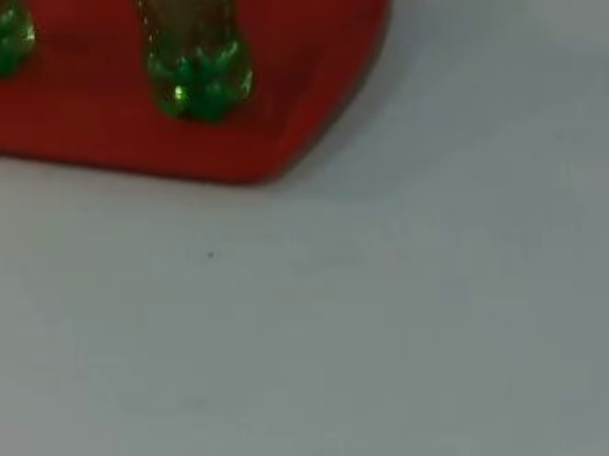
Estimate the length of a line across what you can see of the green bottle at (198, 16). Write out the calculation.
True span ≈ 5.1 cm
Opposite edges: (142, 26), (234, 11)
Span in the image = √((234 - 142)² + (26 - 11)²) = 93 px
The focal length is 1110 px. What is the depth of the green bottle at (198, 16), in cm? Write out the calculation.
Distance = focal length · true span / span in the image = 1110 · 5.1 / 93 = 60.9 cm
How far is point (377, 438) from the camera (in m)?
0.492
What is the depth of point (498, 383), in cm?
50.5
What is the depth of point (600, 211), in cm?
57.0
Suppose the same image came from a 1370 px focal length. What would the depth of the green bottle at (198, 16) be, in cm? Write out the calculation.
Distance = focal length · true span / span in the image = 1370 · 5.1 / 93 = 75.1 cm
